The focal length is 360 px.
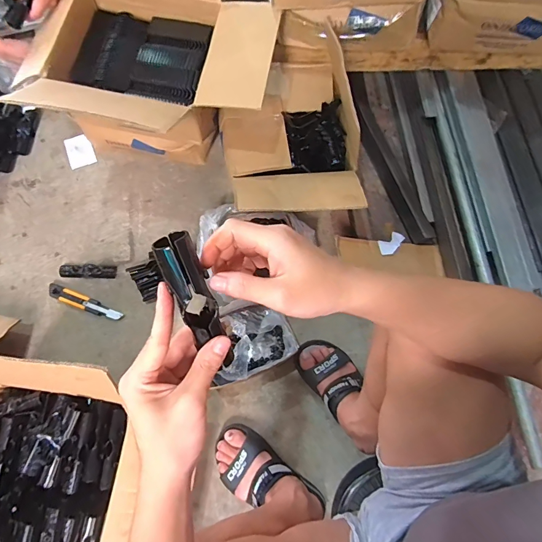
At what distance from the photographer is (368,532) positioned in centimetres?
51.6

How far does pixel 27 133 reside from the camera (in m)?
0.97

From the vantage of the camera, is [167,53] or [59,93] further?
[167,53]

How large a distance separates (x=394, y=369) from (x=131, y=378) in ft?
1.01

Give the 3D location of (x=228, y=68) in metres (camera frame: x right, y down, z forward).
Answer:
(-0.084, -0.404, 0.725)

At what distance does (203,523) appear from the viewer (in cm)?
71.2

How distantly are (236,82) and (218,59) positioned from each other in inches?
2.50

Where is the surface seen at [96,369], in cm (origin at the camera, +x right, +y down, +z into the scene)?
(-27.7, 15.5, 57.5)

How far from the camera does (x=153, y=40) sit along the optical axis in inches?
32.69

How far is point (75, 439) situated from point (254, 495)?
33.5 centimetres

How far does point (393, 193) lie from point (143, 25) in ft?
2.33

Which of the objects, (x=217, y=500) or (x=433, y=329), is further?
(x=217, y=500)

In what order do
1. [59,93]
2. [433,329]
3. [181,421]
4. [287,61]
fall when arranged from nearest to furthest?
[181,421], [433,329], [59,93], [287,61]

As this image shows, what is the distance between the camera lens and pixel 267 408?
2.611ft

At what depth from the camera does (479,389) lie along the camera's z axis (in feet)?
1.38

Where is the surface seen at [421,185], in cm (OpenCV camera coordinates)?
(37.4, -21.3, 90.4)

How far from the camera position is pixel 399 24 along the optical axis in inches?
30.99

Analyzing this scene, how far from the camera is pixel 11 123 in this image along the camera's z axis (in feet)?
3.12

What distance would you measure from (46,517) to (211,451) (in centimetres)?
29.5

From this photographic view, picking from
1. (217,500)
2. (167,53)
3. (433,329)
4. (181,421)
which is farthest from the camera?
(167,53)

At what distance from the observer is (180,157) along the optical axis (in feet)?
3.06

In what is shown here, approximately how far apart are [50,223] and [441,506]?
97.3 centimetres

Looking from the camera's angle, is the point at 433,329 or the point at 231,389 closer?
the point at 433,329
